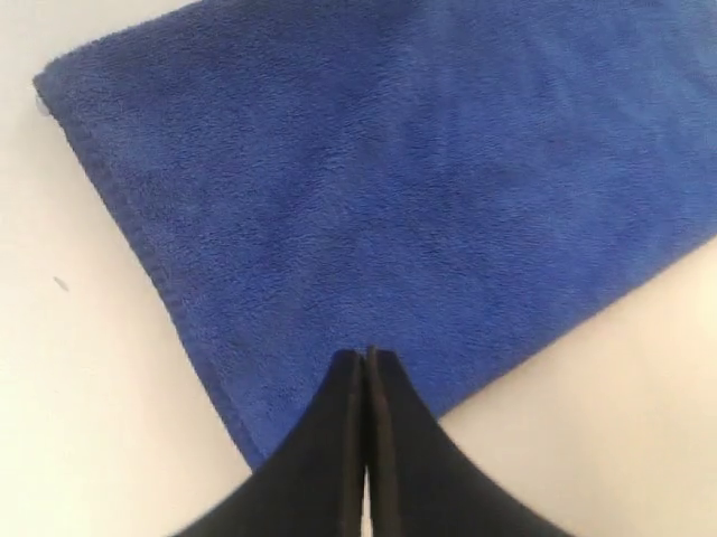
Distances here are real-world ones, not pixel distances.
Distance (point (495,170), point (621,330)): 10.7 cm
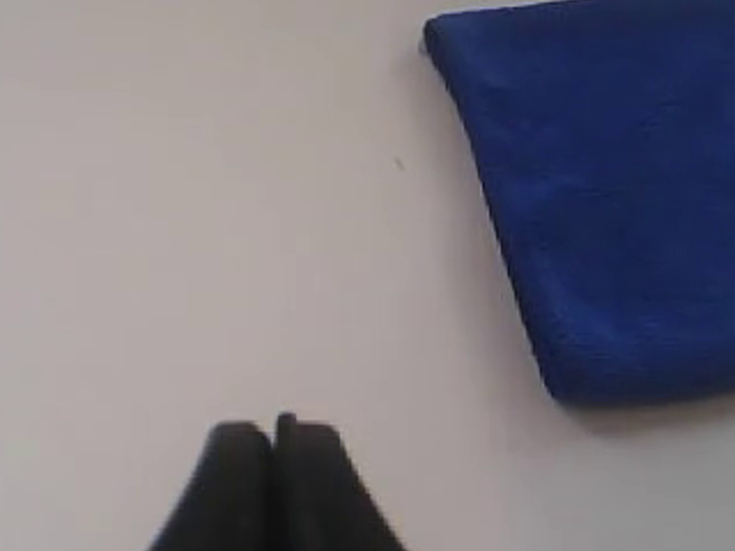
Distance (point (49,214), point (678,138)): 24.3 cm
